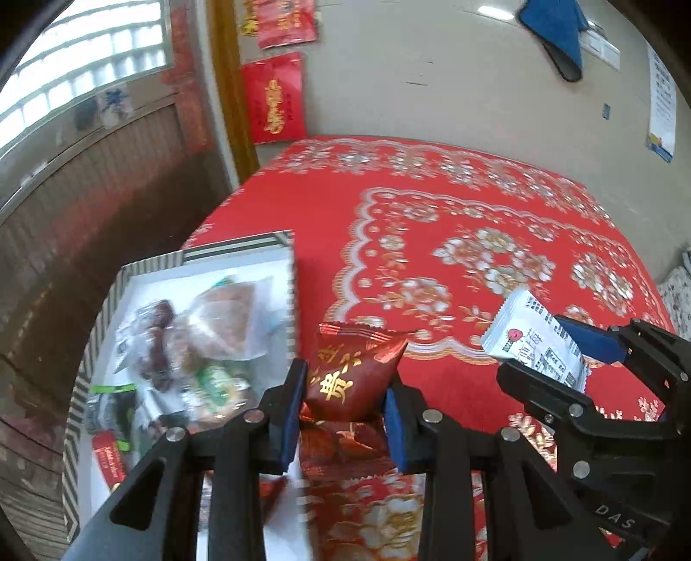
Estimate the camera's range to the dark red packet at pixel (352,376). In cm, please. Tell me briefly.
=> 9.7 centimetres or so.
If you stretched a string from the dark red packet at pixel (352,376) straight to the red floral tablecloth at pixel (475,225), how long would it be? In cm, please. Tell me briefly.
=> They're about 31.0 centimetres apart.
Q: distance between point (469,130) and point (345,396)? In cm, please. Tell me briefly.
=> Around 70.0 centimetres.
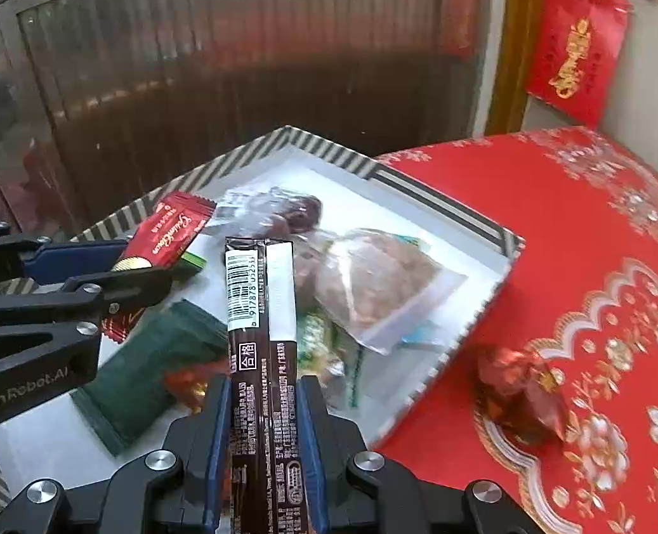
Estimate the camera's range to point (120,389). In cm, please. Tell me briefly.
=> 17.7 centimetres or so.
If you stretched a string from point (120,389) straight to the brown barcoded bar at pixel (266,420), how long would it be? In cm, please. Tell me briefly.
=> They're about 11.5 centimetres apart.
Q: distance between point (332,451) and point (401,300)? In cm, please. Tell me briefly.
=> Around 10.3 centimetres.
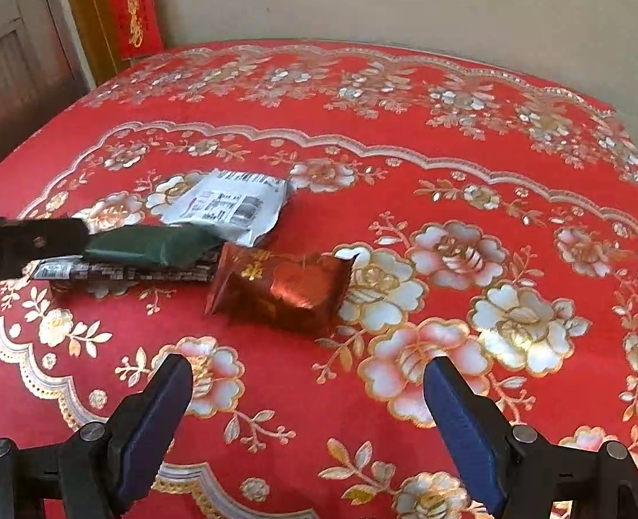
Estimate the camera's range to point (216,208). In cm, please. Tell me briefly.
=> 21.3 centimetres or so.
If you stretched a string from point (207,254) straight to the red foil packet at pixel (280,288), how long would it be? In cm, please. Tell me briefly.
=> They're about 5.8 centimetres apart.
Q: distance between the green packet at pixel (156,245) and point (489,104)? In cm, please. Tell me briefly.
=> Around 35.7 centimetres.
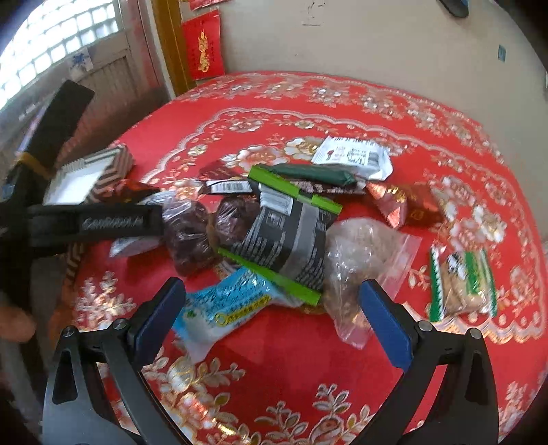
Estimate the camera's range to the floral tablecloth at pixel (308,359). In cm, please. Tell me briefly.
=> 11.0 centimetres or so.
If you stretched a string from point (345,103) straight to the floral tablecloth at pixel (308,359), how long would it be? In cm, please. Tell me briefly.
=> They're about 39.0 centimetres apart.
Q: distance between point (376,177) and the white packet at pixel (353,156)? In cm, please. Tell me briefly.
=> Around 3.3 centimetres.
